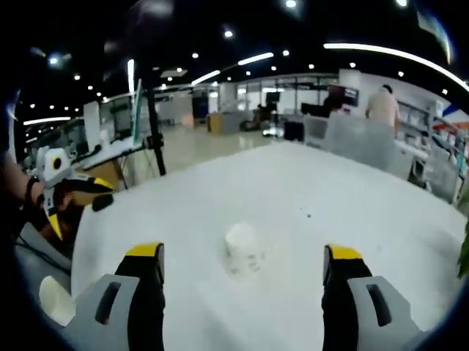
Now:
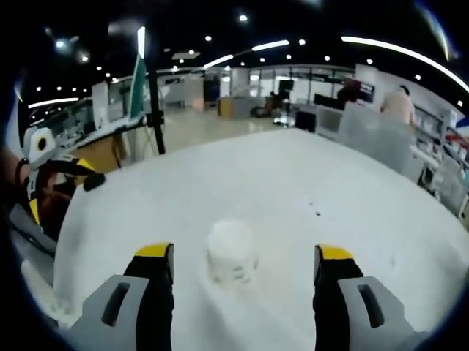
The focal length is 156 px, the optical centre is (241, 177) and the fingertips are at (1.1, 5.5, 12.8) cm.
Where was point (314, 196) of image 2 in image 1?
[305, 202]
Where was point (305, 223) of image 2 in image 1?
[298, 224]
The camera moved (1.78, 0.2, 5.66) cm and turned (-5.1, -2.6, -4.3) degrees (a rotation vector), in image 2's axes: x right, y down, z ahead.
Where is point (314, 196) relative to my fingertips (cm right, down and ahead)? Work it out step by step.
Match in image 1: (305, 202)
Lens distortion: small
With the camera's turn undone = (305, 202) rotated by (5.1, 2.6, 4.3) degrees = (311, 193)
Shift in x = 311 - 314 = -3 px, too small to triangulate
Depth ≈ 33.0 cm
Right of the camera ≈ 16.8 cm
Down from the camera ≈ 4.3 cm
Offset = (right, down, depth) - fingertips = (16.8, 4.3, 33.0) - (1.1, 5.5, 12.8) = (15.7, -1.2, 20.2) cm
If I closed now, would that point be between the fingertips? no
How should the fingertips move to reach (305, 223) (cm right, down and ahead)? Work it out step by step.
Match in image 1: (298, 224)
Lens distortion: small
With the camera's turn undone = (298, 224) rotated by (5.1, 2.6, 4.3) degrees = (302, 214)
Shift in y = 214 - 223 = -9 px, too small to triangulate
Depth ≈ 26.1 cm
Right of the camera ≈ 11.7 cm
Down from the camera ≈ 8.4 cm
Offset = (right, down, depth) - fingertips = (11.7, 8.4, 26.1) - (1.1, 5.5, 12.8) = (10.6, 2.9, 13.3) cm
If I closed now, would that point be between the fingertips? no
